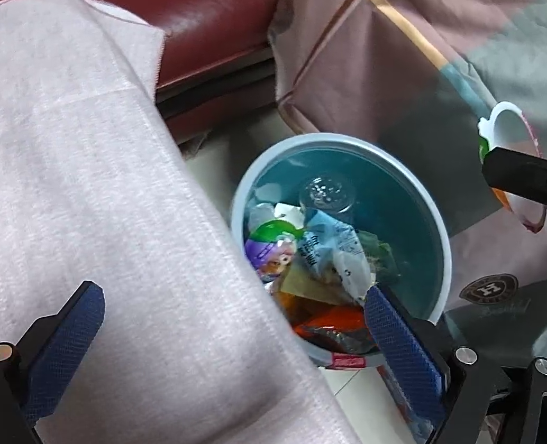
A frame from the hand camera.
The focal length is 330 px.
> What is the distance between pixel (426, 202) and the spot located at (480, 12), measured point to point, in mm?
About 231 mm apart.
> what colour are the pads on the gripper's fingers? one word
blue
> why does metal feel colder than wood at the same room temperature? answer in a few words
it conducts heat away faster
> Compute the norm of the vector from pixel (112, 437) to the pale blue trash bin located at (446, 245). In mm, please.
It comes to 334 mm.
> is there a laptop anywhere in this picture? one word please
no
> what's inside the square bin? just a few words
it's round, with wrappers inside
